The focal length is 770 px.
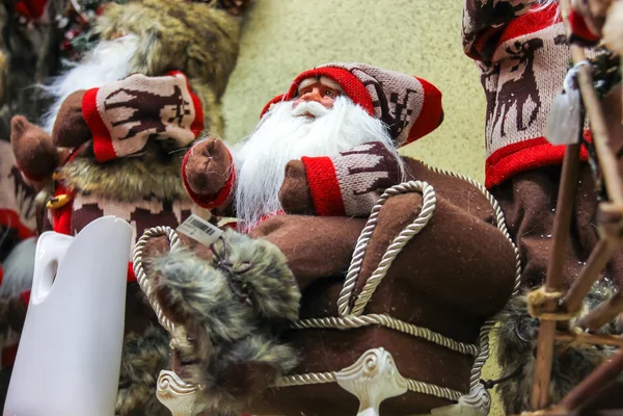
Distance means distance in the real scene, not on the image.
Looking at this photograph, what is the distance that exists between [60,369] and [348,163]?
0.42 m

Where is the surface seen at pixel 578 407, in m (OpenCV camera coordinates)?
(0.19, 0.14, 0.54)

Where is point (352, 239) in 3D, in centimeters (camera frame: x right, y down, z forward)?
(4, 3, 79)

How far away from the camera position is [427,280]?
0.76 metres

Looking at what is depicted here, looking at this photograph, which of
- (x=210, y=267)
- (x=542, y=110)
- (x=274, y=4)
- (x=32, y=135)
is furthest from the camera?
(x=274, y=4)

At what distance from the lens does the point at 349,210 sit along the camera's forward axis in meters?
0.83

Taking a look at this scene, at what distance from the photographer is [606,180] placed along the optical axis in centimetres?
49

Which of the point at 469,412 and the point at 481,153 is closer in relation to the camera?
the point at 469,412

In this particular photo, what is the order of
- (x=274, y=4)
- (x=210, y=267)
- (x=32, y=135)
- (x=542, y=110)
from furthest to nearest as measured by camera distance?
(x=274, y=4) → (x=32, y=135) → (x=542, y=110) → (x=210, y=267)

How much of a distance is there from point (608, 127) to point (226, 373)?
1.26 feet

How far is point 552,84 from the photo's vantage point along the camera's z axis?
0.91 meters

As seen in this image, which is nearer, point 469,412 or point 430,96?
point 469,412

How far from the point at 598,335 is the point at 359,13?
962 mm

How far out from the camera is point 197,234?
2.53 feet

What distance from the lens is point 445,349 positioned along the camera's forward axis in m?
0.80

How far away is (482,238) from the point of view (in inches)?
30.5

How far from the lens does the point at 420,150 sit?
1318mm

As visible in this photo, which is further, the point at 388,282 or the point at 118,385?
the point at 118,385

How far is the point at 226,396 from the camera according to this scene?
703mm

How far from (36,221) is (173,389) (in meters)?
0.64

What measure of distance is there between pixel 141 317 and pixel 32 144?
1.12ft

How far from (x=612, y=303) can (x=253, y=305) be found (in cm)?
31

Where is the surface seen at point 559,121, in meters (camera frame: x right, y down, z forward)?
(0.18, -0.06, 0.56)
